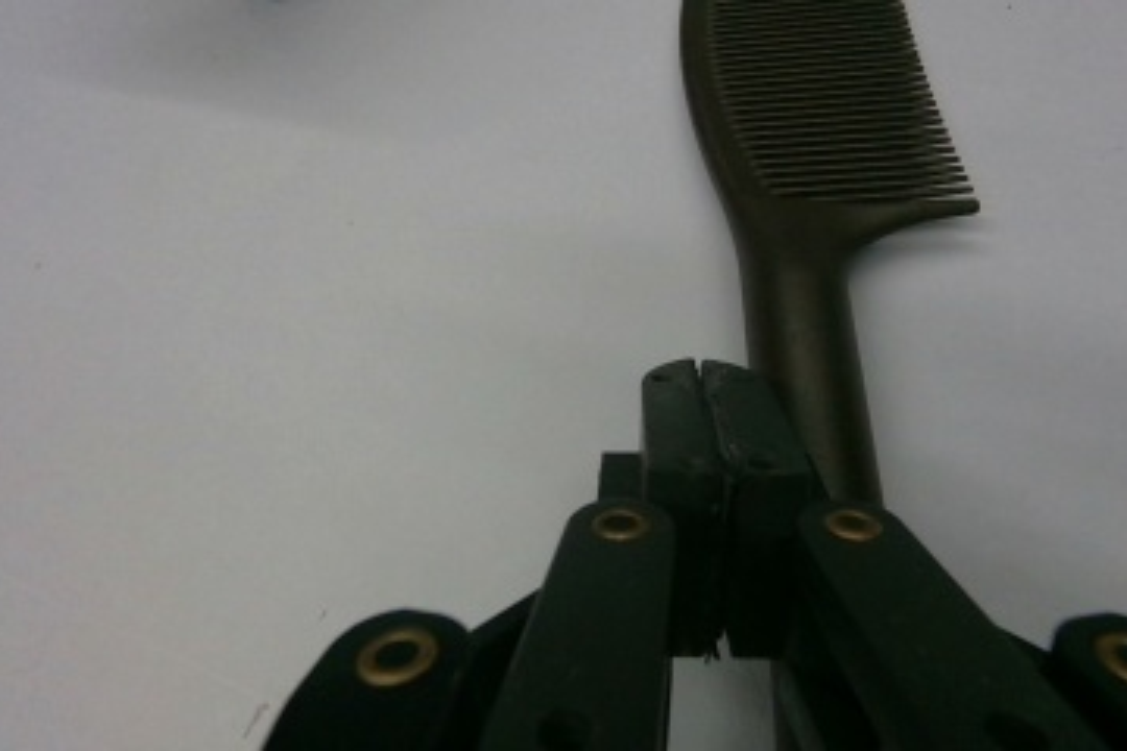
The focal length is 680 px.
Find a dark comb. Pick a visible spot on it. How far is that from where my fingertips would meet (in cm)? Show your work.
Where the fingertips would meet: pixel (694, 414), depth ≈ 11.2 cm
Dark comb: pixel (834, 164), depth ≈ 13.6 cm
Ahead = object depth − fingertip depth = 13.6 − 11.2 = 2.4 cm
Right of the fingertips ≈ 3.0 cm
Down from the fingertips ≈ -4.9 cm
Straight-line distance = √(ahead² + right² + down²) = √(2.4² + 3.0² + (-4.9)²) = 6.2 cm
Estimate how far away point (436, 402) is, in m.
0.136
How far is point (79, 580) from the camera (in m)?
0.133
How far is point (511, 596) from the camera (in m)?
0.116
